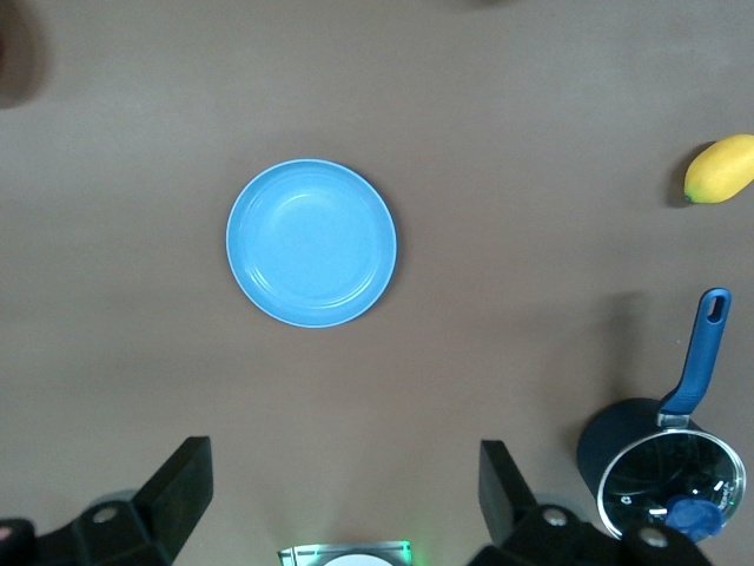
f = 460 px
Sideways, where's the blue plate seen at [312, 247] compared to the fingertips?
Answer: It's 67 mm to the left.
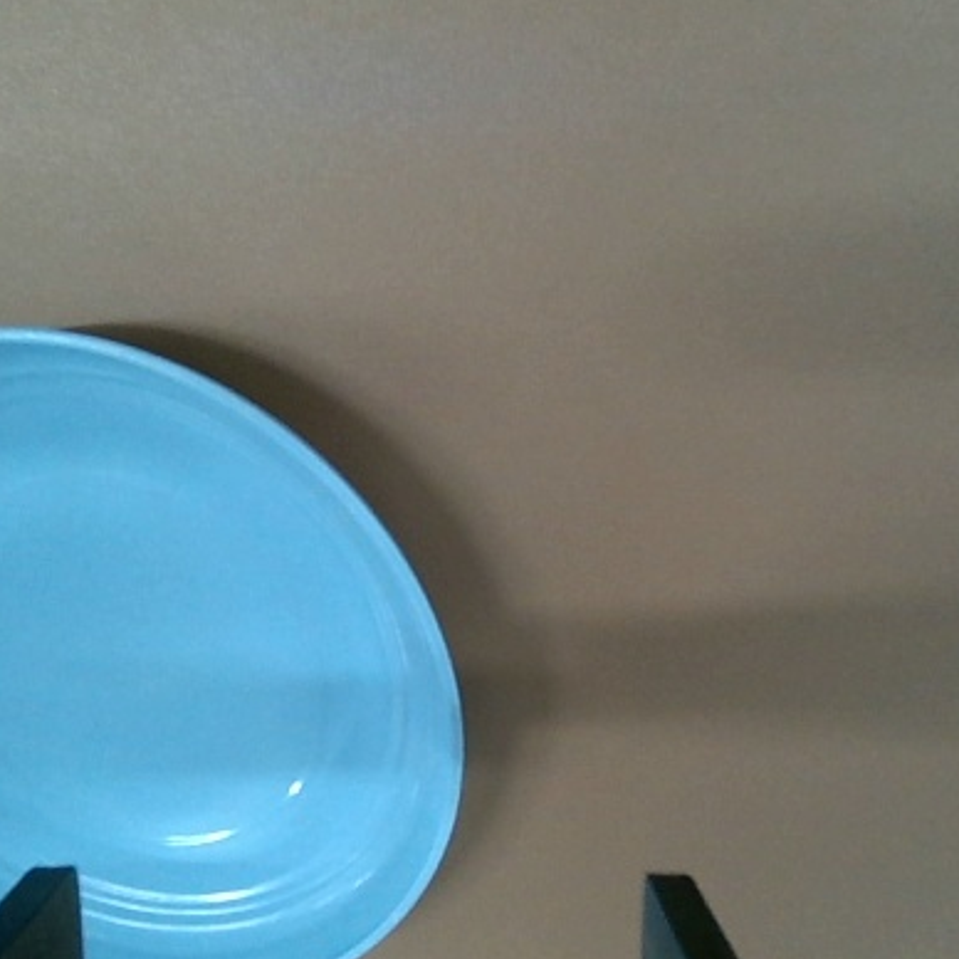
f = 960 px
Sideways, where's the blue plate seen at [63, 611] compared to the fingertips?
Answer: It's 88 mm to the left.
